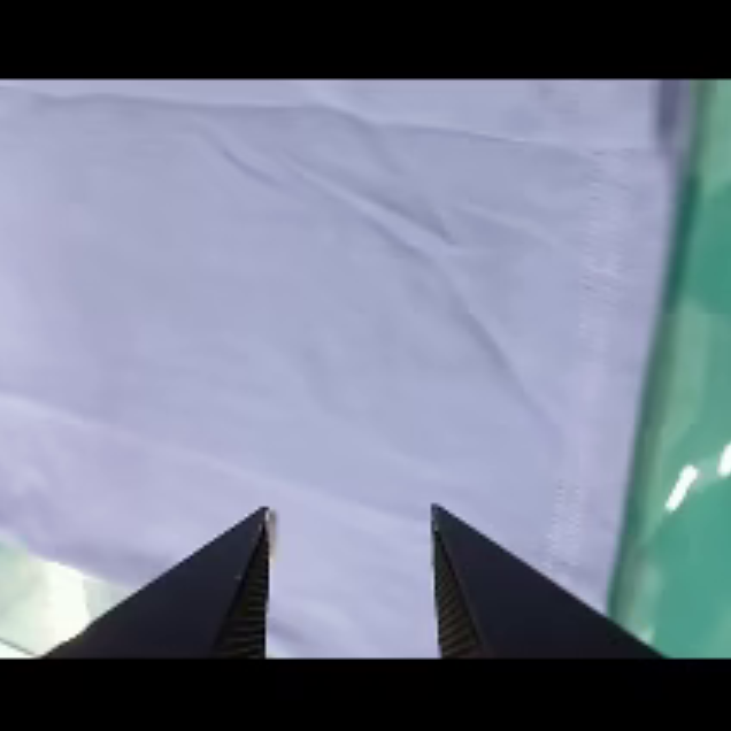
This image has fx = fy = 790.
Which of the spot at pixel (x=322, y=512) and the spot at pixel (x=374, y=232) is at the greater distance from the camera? In this photo, of the spot at pixel (x=322, y=512) and the spot at pixel (x=374, y=232), the more distant one is the spot at pixel (x=322, y=512).
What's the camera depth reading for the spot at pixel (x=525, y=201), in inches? The camera sees the spot at pixel (x=525, y=201) at a depth of 10.2in.
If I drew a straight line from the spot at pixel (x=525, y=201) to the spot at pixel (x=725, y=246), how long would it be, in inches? distance from the spot at pixel (x=525, y=201) to the spot at pixel (x=725, y=246) is roughly 2.3in
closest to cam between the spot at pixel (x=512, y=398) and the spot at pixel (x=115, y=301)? Depth-wise, of the spot at pixel (x=512, y=398) and the spot at pixel (x=115, y=301), the nearer is the spot at pixel (x=512, y=398).
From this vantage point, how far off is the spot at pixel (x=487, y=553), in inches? Seen from the camera, the spot at pixel (x=487, y=553) lies at a depth of 5.7in.
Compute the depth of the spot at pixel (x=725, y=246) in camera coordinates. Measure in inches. The range from the camera to the spot at pixel (x=725, y=246) is 9.5in.
